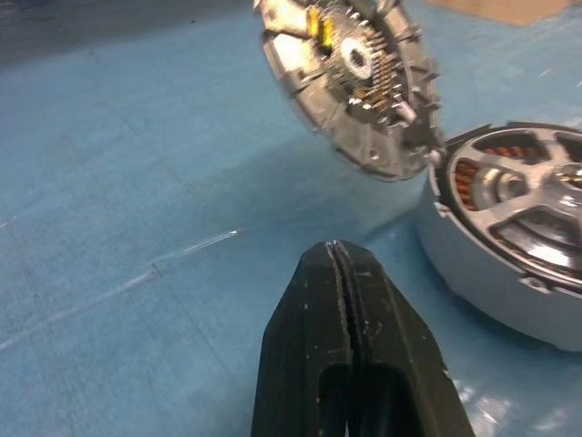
the spoked rotor at [537, 196] z distance from camera (inches) ... 4.7
point [410, 116]/point [529, 289] farther from lens ... point [410, 116]
dist the spoked rotor at [537, 196] to point [449, 251] (inches) ... 1.4
distance camera to point [449, 251] (inches) ... 4.8
range point [410, 116] to point [143, 280] (inches) ... 4.8
far object point [528, 135] vs point [363, 197] ... point [363, 197]
d(point [528, 135], point [363, 197]) (inches) ... 2.8
